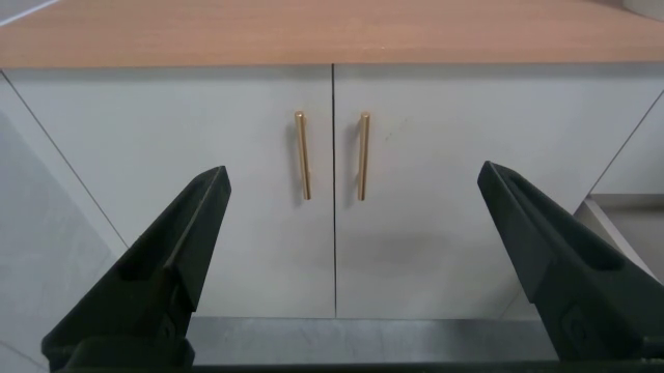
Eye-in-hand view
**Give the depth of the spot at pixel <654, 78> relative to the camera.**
36.9 cm

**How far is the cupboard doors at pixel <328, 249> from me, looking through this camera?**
60.6 cm

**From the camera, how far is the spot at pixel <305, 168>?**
42.3 cm

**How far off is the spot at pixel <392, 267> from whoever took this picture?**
65.3 cm

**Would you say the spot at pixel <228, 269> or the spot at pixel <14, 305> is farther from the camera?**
the spot at pixel <228, 269>

